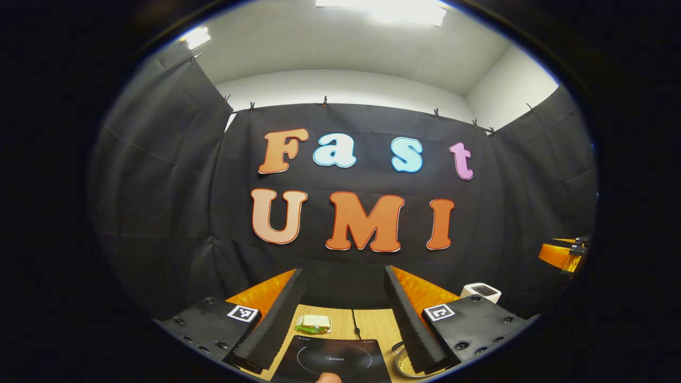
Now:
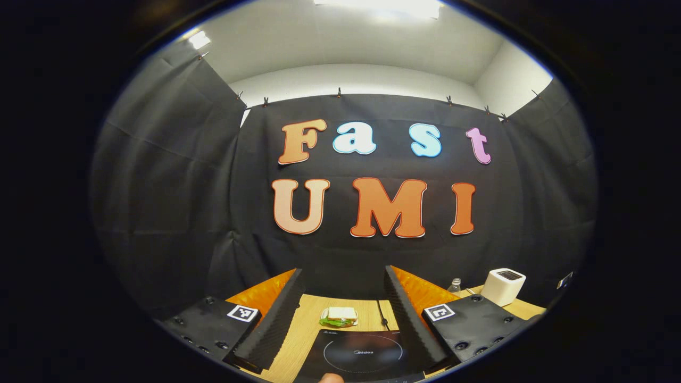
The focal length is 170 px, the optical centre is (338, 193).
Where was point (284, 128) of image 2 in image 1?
[266, 136]
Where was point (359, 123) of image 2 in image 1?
[342, 135]
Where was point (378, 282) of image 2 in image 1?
[352, 292]
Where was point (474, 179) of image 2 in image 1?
[454, 195]
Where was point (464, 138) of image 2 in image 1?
[447, 153]
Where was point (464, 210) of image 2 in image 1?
[442, 226]
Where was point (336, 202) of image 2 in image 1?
[313, 215]
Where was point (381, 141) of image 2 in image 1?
[361, 154]
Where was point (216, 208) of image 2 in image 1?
[197, 214]
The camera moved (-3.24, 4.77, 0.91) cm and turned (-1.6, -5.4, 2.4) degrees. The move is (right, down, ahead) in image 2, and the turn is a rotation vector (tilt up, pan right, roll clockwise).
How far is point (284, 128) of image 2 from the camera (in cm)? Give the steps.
In image 1: (266, 136)
Lens distortion: too large to triangulate
Depth by eye ≈ 95.4 cm
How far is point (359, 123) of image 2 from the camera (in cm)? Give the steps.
In image 1: (342, 135)
Lens distortion: too large to triangulate
Depth by eye ≈ 86.8 cm
